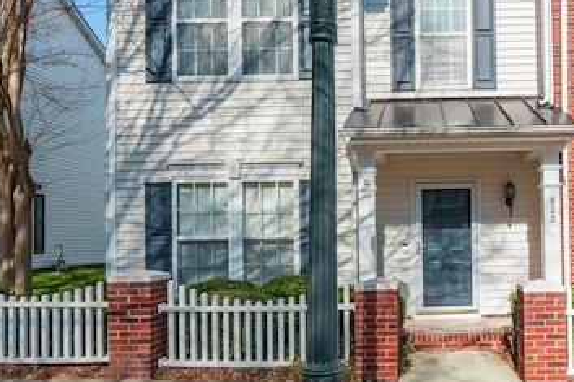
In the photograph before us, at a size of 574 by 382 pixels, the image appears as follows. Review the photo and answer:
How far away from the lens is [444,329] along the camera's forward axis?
919cm

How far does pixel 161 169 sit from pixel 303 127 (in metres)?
2.15

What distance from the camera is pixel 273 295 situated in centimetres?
827

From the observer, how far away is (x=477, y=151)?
961cm

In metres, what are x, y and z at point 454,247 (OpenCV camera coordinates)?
(2.50, 0.84, 10.24)

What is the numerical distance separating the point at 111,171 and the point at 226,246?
6.62ft

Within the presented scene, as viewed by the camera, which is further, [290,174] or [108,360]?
[290,174]

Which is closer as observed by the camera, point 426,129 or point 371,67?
point 426,129

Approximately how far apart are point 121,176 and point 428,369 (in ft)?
16.8

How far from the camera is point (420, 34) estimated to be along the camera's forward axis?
10127 mm

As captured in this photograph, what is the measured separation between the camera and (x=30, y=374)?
778 cm

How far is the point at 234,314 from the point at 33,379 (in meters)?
2.23

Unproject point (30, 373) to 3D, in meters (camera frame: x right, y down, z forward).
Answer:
(-2.80, 1.97, 7.81)

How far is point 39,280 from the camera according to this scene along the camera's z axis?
16.9 metres

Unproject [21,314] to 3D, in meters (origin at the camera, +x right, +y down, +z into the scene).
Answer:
(-2.95, 1.36, 7.92)

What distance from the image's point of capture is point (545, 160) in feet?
28.7

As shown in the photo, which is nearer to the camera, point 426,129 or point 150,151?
point 426,129

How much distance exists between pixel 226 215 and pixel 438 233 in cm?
315

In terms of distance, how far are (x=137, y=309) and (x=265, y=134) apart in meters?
3.38

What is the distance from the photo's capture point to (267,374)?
296 inches

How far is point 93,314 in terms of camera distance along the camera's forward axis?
8.02 m
